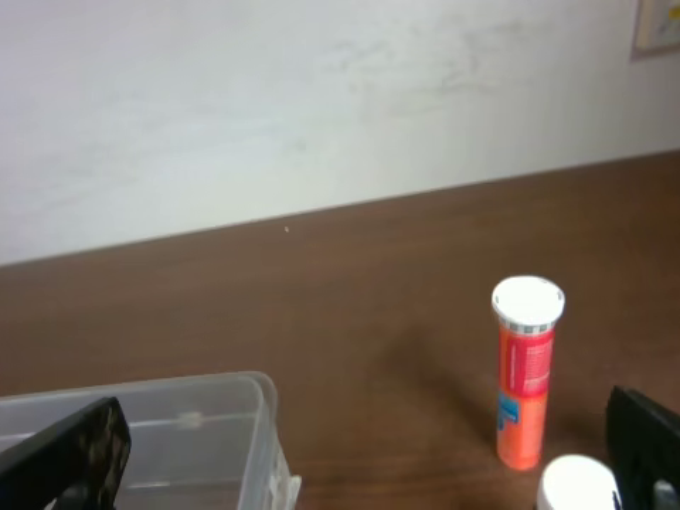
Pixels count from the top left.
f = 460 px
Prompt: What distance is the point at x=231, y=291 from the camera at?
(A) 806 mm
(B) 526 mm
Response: B

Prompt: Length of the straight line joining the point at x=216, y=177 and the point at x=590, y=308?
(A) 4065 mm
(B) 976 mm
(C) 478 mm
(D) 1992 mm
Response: C

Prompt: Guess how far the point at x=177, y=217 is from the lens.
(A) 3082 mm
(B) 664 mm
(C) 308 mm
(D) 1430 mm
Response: B

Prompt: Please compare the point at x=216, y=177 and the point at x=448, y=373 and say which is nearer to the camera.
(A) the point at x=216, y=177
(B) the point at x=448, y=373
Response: B

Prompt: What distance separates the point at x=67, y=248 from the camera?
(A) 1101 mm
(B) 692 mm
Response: B

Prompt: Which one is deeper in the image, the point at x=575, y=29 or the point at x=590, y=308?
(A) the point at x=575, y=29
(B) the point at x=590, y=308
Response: A

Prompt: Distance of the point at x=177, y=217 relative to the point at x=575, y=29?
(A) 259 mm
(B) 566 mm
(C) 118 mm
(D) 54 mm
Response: B

